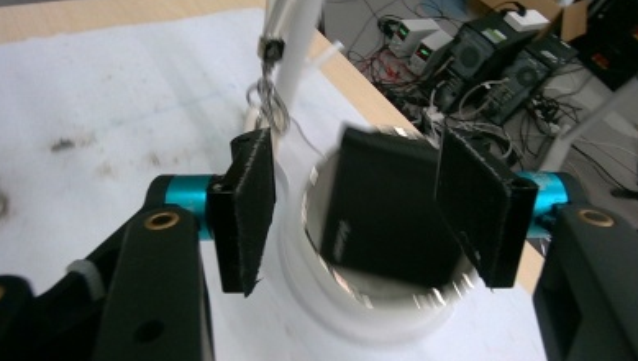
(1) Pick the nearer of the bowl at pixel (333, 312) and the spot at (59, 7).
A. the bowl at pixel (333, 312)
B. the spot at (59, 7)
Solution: A.
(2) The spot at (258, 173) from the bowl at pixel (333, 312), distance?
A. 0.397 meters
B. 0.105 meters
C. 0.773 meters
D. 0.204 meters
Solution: D.
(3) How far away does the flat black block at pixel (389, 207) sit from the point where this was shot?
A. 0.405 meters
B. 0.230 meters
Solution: B.
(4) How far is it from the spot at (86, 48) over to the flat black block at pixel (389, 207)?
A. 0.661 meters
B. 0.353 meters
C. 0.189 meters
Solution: B.
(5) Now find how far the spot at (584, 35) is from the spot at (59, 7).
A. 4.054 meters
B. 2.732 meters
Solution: B.
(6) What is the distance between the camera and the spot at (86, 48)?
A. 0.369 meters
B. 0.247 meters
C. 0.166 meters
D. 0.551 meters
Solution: A.
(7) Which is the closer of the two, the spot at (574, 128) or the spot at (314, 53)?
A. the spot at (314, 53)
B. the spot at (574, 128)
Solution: A.
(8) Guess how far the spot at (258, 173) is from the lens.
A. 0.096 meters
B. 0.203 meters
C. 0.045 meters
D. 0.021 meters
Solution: A.
